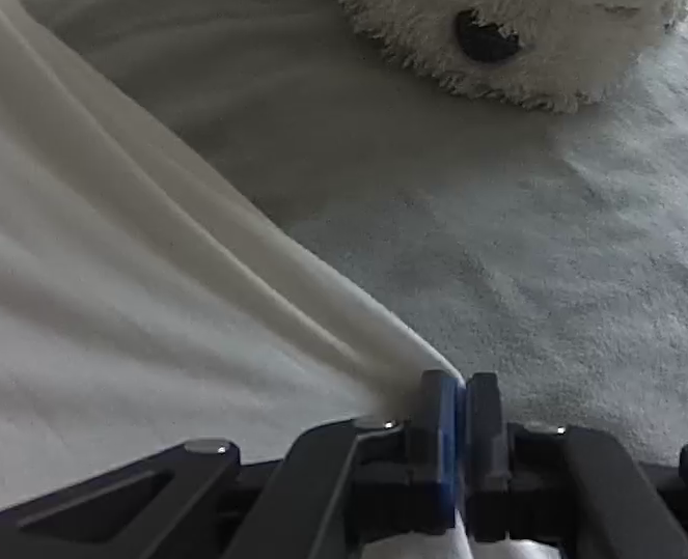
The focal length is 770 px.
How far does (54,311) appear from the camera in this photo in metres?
0.146

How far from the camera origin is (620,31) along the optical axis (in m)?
0.214

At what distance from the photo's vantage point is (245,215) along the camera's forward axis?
17.9cm

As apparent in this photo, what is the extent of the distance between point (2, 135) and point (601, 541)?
16.3cm

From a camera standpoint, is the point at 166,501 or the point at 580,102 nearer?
the point at 166,501

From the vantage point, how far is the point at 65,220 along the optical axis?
0.537 feet

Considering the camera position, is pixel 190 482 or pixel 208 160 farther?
pixel 208 160

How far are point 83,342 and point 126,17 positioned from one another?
11.9cm

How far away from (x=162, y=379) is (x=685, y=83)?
0.743 ft

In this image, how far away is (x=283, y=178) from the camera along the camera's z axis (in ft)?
0.647

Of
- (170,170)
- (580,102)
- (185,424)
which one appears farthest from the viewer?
(580,102)

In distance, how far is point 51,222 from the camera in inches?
6.31

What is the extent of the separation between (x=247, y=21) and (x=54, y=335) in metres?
0.127

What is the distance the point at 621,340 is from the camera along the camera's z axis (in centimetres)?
18.8

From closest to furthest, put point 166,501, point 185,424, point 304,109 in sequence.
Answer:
point 166,501
point 185,424
point 304,109

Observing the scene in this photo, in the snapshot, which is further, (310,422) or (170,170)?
(170,170)

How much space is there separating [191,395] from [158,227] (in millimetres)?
46

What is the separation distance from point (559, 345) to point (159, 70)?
0.435 feet

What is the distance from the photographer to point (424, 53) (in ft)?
0.731

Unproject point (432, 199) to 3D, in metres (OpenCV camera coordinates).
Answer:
(0.023, -0.021, 0.205)

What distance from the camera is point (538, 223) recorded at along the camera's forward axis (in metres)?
0.208

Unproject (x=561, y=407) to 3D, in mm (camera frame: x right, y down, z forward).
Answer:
(50, 30, 174)

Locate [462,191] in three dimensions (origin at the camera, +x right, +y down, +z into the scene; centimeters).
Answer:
(3.2, -2.4, 20.9)
